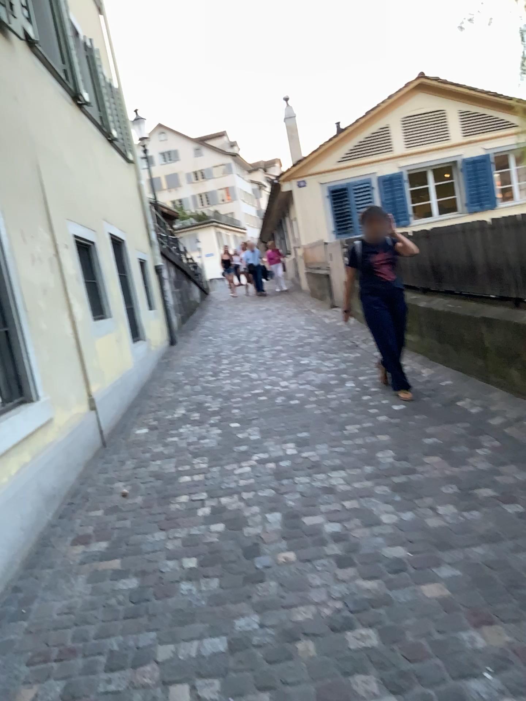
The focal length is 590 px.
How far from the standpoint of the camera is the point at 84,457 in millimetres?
4227

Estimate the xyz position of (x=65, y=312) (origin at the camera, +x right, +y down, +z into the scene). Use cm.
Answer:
(-152, -24, 455)

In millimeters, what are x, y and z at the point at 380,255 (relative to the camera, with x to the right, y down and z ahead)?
(977, -724, 4805)

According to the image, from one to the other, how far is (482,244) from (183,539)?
311cm

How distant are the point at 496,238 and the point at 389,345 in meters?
1.17

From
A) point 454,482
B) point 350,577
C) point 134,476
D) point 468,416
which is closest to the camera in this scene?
point 350,577

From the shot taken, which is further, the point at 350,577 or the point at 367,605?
the point at 350,577

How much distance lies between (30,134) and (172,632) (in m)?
3.81

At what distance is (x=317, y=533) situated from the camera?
109 inches

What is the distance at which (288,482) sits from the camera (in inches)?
134

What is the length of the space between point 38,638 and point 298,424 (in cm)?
255

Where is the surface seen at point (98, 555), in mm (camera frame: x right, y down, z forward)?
(-788, 1029, 2828)

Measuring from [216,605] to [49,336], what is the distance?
2.49 m

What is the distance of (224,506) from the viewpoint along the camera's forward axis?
3.19 meters

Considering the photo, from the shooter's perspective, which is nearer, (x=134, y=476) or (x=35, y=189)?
(x=134, y=476)

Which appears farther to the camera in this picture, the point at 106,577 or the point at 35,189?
the point at 35,189

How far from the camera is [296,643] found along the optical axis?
2029 millimetres

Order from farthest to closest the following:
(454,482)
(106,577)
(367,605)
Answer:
(454,482) > (106,577) > (367,605)

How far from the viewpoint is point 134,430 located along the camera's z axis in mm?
4906

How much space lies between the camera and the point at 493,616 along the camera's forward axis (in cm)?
203

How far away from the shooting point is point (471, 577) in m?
2.25

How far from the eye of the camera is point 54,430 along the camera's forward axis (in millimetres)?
3816

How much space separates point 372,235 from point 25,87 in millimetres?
2924
